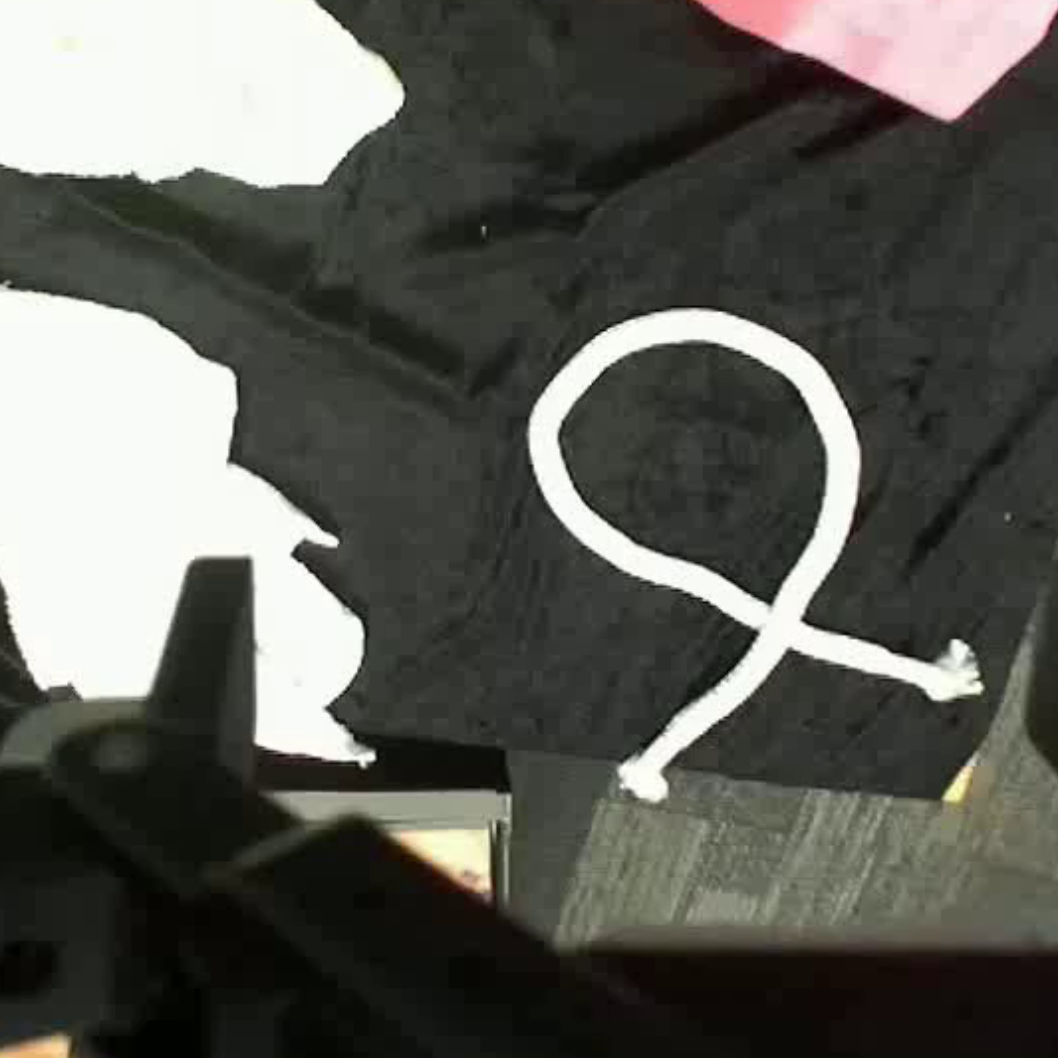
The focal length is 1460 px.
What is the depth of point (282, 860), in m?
0.094
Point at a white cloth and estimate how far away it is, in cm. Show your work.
Pixel: (74, 407)
Edges: (2, 586), (244, 470)
Span in the image = √((244 − 2)² + (586 − 470)²) = 268 px
Real span ≈ 12.5 cm
Distance = focal length × real span ÷ span in the image = 1460 × 12.5 ÷ 268 = 68.1 cm
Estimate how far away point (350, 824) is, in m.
0.098
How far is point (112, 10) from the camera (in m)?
0.521
